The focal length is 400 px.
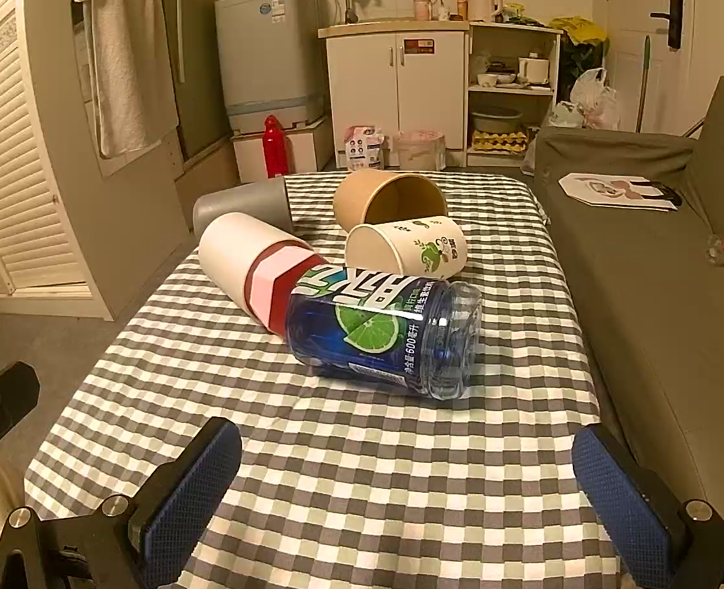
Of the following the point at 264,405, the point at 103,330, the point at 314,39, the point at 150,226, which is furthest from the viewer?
the point at 314,39

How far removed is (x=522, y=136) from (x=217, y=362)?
2093 millimetres

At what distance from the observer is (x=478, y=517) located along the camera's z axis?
0.556ft

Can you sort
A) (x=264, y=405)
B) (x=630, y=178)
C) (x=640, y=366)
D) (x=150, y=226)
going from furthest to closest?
1. (x=150, y=226)
2. (x=630, y=178)
3. (x=640, y=366)
4. (x=264, y=405)

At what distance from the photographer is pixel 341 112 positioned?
1926 millimetres

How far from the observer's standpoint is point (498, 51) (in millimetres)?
1761

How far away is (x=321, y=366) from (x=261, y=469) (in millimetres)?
75

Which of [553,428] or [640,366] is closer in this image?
[553,428]

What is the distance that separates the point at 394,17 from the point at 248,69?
34.87 inches

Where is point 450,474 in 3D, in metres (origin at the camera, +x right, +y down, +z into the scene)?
(0.045, 0.096, 0.192)

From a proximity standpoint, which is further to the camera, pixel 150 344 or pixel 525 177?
pixel 525 177

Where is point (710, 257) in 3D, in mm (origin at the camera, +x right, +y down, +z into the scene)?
(794, -95, 648)

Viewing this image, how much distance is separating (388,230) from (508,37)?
2079 mm

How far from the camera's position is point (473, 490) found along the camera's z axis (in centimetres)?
18.2

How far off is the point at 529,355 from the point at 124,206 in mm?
1441

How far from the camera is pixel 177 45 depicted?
1401mm

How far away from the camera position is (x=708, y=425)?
0.36m

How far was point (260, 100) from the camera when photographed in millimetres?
1835

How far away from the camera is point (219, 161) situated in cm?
193.2

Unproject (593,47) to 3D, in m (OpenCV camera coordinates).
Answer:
(1.170, -1.334, 1.535)

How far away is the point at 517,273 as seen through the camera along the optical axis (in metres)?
0.33

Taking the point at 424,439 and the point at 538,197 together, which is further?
the point at 538,197

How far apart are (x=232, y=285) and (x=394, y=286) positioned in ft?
0.44
